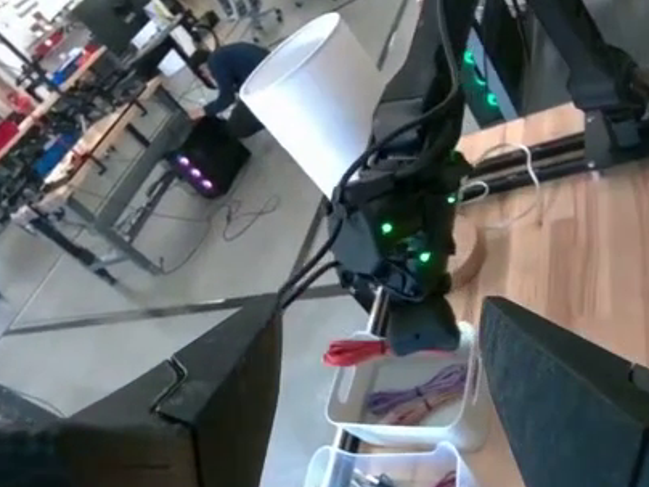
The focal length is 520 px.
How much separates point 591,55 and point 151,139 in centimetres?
378.9

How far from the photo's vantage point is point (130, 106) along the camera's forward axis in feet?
12.257

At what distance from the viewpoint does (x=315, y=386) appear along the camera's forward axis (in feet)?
6.757

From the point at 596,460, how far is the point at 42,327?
16.169 ft

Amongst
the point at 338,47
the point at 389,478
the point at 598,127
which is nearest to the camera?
the point at 338,47

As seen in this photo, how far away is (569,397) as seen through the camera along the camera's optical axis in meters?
0.070

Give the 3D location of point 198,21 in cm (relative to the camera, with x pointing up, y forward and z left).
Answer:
(202.7, 472.9, 115.3)

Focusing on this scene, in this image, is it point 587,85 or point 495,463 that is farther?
point 587,85

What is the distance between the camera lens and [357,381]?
2.400ft

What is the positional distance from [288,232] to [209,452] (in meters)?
2.964

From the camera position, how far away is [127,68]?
4.031 meters

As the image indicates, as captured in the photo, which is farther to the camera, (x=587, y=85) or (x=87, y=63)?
(x=87, y=63)

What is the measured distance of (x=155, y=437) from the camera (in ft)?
0.162

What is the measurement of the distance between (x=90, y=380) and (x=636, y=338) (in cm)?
327.0

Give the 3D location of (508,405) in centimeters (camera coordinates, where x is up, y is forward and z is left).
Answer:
(-2.8, 8.9, -3.1)

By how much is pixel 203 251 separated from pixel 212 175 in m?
0.649

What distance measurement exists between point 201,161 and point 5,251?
255.5 centimetres

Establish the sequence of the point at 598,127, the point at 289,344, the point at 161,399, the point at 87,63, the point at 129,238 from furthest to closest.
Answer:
the point at 87,63 → the point at 129,238 → the point at 289,344 → the point at 598,127 → the point at 161,399

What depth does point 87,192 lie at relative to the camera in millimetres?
3533

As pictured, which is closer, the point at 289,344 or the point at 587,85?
the point at 587,85

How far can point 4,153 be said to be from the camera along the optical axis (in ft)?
12.958

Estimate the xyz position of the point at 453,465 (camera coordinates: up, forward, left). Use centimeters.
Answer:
(-25.7, 60.2, -15.0)

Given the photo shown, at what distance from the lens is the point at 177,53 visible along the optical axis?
4.324 metres
